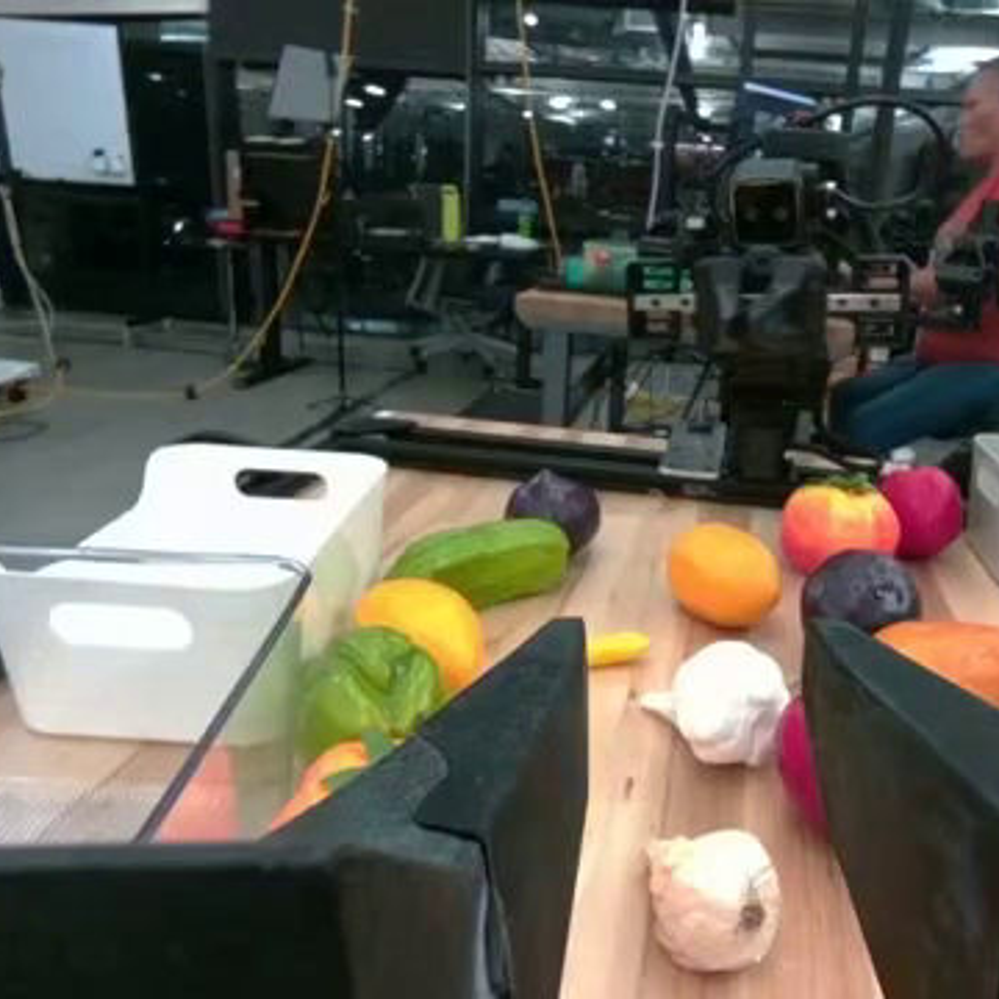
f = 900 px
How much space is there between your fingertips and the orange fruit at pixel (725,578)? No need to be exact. 42 centimetres
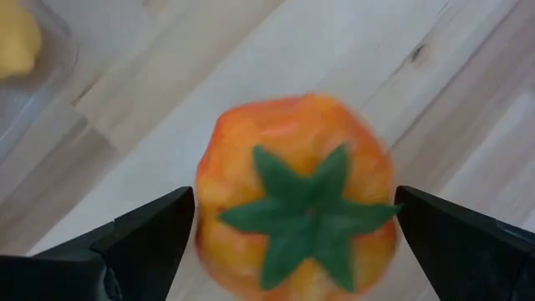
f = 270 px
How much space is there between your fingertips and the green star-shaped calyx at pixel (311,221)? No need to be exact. 3 centimetres
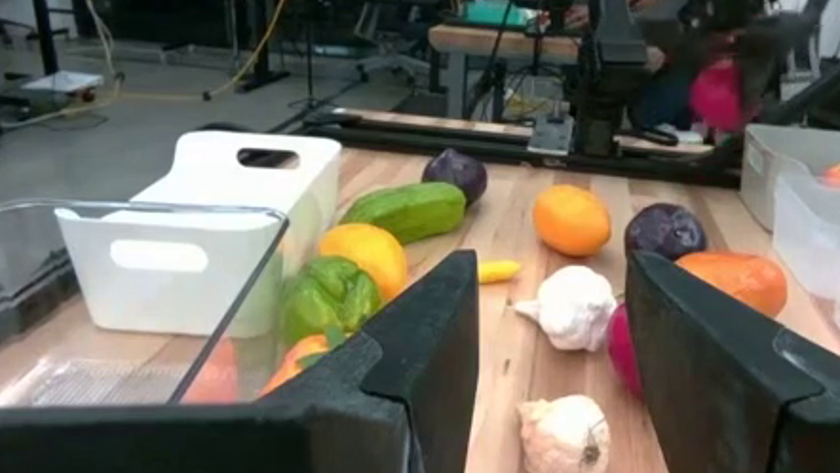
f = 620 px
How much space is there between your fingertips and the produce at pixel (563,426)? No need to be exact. 21 centimetres
